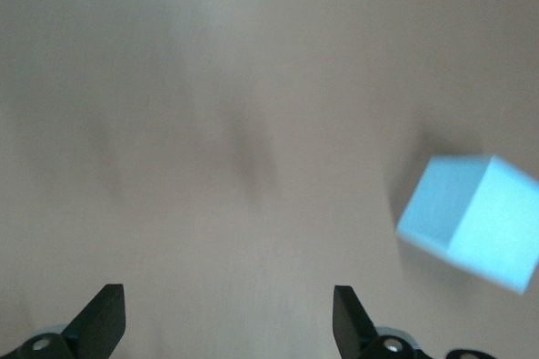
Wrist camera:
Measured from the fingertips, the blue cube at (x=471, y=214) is 0.15 metres away.
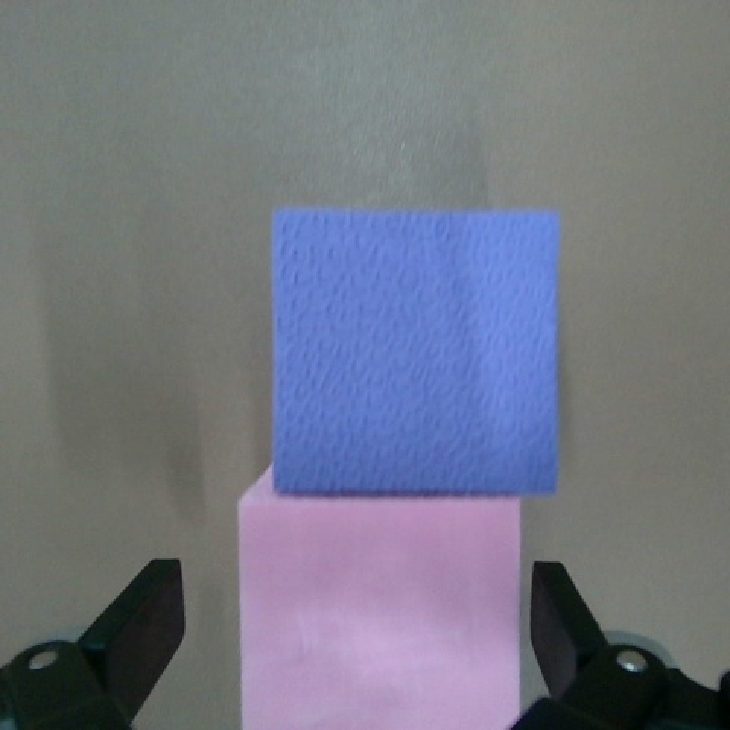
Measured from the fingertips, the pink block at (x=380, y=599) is 0.04 metres away.
